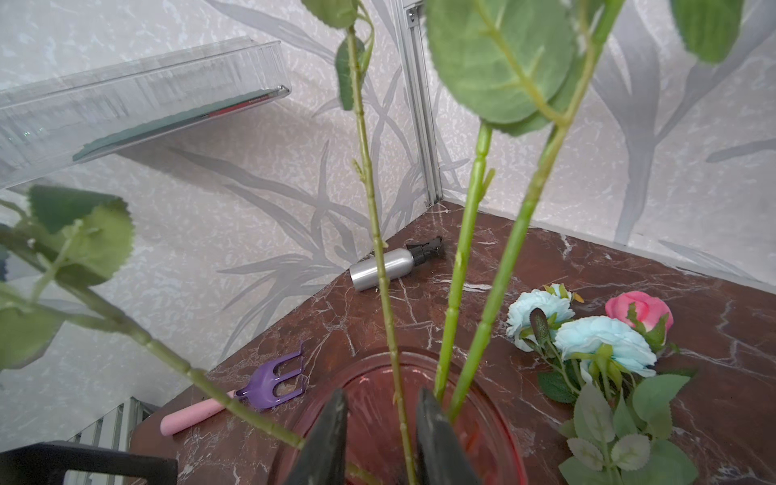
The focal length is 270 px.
(1) Working up from the photo's lower edge, would the purple hand fork @ x=273, y=382 be met later than the spray bottle @ x=397, y=263?
Solution: No
(2) To move the view from the purple hand fork @ x=273, y=382 over to the spray bottle @ x=397, y=263, should the frame pan right or left?
Solution: Right
